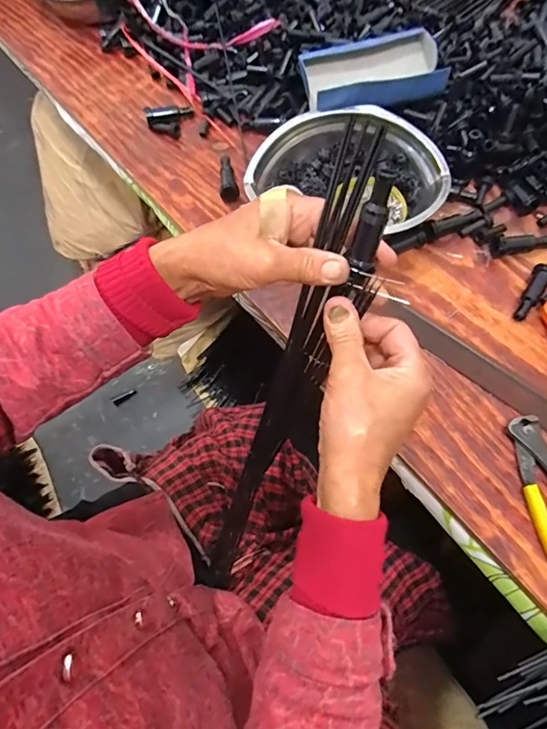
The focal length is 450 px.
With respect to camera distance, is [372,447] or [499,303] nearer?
[372,447]

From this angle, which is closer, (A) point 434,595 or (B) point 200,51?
(A) point 434,595

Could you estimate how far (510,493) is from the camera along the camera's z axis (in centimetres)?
40.9

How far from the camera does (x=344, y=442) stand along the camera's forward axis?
0.913 feet

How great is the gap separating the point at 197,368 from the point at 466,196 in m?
0.930

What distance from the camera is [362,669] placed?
264 mm

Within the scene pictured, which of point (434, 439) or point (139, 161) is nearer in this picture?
point (434, 439)

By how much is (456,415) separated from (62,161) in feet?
3.058

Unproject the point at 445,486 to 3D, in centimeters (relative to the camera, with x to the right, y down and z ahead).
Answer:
(15.8, 11.3, 41.3)

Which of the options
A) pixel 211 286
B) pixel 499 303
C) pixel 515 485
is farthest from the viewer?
pixel 499 303

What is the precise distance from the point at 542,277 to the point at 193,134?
0.488 metres

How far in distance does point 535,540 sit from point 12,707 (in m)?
0.397

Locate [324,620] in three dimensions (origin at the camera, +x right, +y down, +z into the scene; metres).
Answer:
(0.030, 0.153, 0.269)

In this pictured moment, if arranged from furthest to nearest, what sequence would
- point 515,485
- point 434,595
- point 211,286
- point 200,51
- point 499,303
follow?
1. point 200,51
2. point 434,595
3. point 499,303
4. point 515,485
5. point 211,286

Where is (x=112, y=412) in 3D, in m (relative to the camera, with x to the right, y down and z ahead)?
(-0.469, 0.139, 1.310)

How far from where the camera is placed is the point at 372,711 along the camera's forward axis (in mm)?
264

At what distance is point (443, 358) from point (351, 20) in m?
0.489

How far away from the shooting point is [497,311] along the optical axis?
0.484 m

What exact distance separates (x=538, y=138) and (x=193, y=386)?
100.0cm

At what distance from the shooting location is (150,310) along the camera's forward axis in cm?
33.2

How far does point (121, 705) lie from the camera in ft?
0.714

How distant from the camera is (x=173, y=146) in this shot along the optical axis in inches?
24.40

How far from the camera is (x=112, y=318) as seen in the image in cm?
33.0
